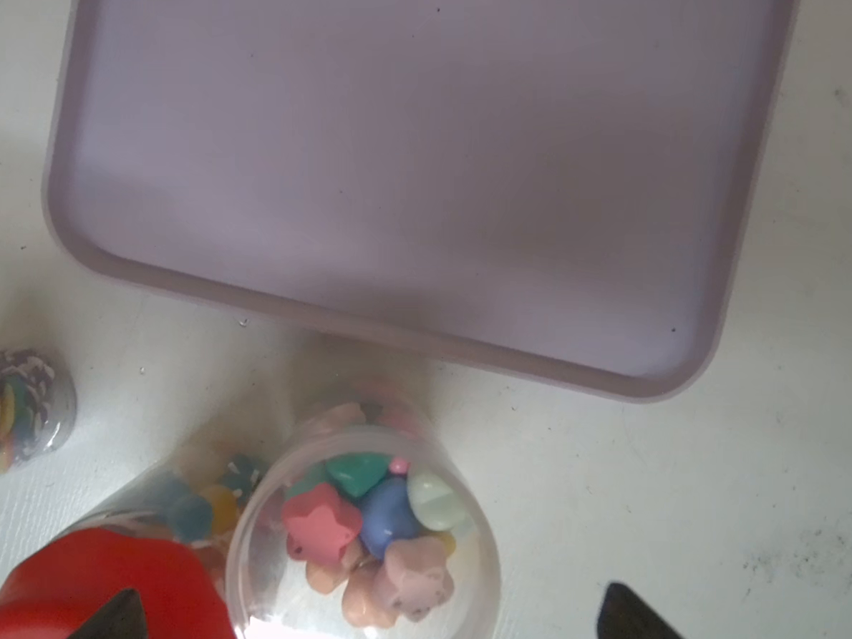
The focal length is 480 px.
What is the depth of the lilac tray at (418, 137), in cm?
21.9
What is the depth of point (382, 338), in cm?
22.1
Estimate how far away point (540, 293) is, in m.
0.22
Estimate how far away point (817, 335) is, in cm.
22.9
